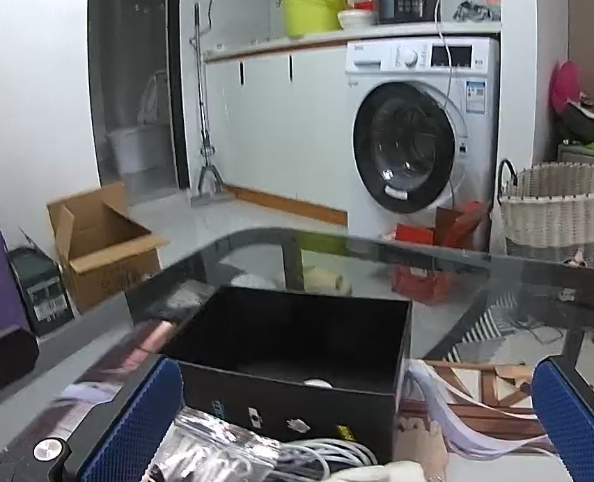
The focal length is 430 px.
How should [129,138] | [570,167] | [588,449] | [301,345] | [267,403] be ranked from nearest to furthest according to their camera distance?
[588,449] < [267,403] < [301,345] < [570,167] < [129,138]

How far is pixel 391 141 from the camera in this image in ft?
5.11

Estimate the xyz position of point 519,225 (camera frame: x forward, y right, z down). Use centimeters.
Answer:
(102.5, 58.6, -4.1)

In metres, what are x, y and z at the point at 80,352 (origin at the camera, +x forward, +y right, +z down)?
(0.462, -0.267, 0.133)

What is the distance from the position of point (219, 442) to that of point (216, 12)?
2661mm

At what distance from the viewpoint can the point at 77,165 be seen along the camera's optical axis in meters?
1.49

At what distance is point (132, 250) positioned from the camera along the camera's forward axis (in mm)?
1271

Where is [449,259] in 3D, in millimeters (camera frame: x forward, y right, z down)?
(588, 218, 26)

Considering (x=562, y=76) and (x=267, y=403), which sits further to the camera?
(x=562, y=76)

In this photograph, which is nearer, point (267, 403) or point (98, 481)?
point (98, 481)

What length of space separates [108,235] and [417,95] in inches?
47.98

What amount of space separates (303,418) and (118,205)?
147.7 cm

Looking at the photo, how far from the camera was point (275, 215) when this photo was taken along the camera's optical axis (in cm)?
220.6

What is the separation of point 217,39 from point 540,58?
1.94 m

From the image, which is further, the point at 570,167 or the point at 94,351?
the point at 570,167

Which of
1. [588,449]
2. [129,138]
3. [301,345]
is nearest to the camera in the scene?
[588,449]

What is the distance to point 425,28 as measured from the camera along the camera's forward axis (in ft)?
4.38

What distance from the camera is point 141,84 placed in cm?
228.7

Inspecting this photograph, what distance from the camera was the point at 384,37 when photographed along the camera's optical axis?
1486mm

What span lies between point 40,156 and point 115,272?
0.56 metres

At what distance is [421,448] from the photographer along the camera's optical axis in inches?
10.81

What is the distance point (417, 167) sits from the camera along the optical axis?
150.0 cm

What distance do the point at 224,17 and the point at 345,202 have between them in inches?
58.82
